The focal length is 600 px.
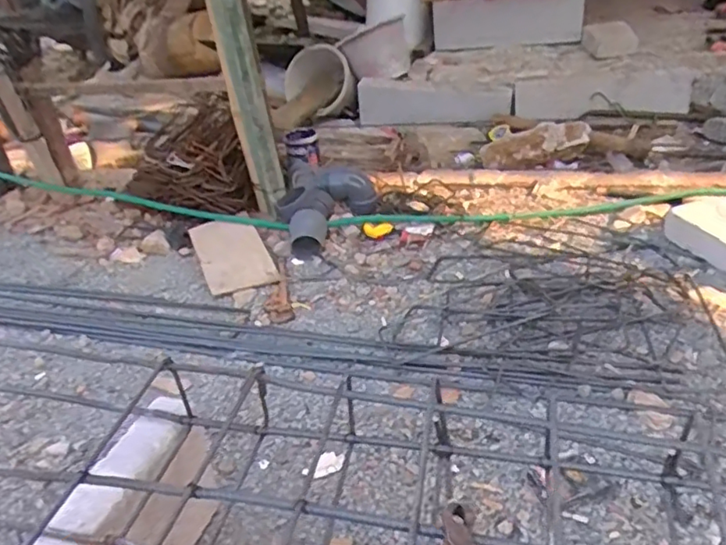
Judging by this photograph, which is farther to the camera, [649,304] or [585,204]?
[585,204]

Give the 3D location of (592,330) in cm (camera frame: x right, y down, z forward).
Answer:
(44.4, 11.3, 116.4)

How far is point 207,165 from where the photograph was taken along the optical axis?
1.608 meters

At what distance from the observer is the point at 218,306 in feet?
4.575

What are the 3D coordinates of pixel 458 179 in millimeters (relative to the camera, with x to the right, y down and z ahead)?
(288, -278, 1807)

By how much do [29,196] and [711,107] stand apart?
2.571m

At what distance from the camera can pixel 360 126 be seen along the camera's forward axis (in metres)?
2.501

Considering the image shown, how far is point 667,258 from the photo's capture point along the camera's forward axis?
53.42 inches

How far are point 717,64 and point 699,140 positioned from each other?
40.8cm

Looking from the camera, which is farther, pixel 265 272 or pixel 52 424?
pixel 265 272

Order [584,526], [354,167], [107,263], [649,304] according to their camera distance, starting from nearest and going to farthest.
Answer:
[584,526]
[649,304]
[107,263]
[354,167]

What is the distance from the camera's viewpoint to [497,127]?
2168 millimetres

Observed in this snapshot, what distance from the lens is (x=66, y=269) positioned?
1.651 m

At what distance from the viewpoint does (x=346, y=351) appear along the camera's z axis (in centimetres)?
121.9

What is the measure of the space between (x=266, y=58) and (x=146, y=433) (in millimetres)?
2266

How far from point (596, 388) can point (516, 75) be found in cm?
155.6

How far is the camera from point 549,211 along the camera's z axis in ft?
5.373

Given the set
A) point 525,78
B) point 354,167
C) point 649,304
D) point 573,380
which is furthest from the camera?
point 525,78

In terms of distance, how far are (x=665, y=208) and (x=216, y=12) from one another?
3.975 feet

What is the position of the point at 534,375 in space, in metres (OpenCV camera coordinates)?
(0.314, 0.188, 1.099)

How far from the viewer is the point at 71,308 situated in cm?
148.2

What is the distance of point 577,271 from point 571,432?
1.536 feet

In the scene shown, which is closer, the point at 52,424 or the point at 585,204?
the point at 52,424
